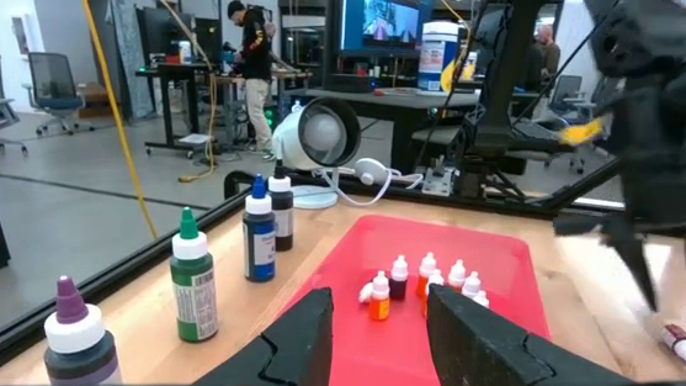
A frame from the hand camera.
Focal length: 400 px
<question>When the small food coloring bottle at (378, 302) is pulled away from the green-capped bottle at (192, 259), which side of the small food coloring bottle at (378, 302) goes last, right or left?</question>
<answer>Left.</answer>
<question>A horizontal scan of the image sees the small food coloring bottle at (378, 302) before the green-capped bottle at (192, 259). At which edge, right or left, does the scan finish?</question>
<answer>Left.</answer>
